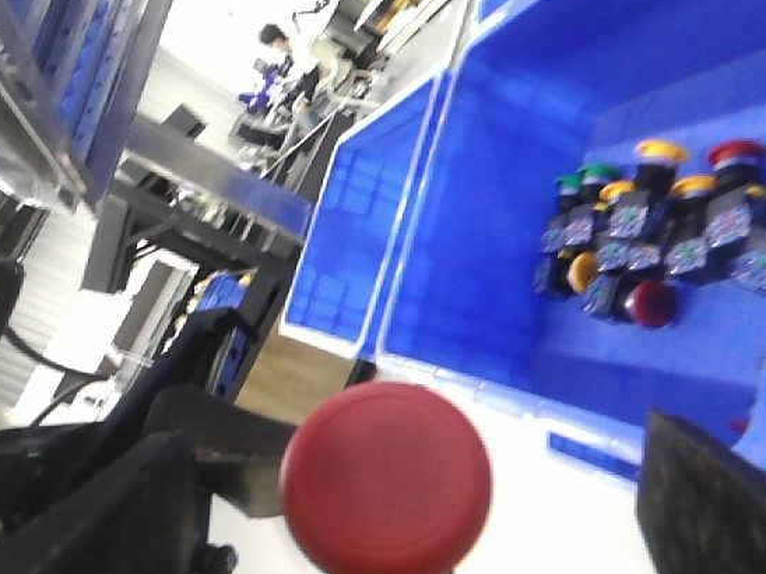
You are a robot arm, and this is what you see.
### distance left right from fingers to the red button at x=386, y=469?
0.2 inches to the left

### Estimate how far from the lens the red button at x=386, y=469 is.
4.7 inches

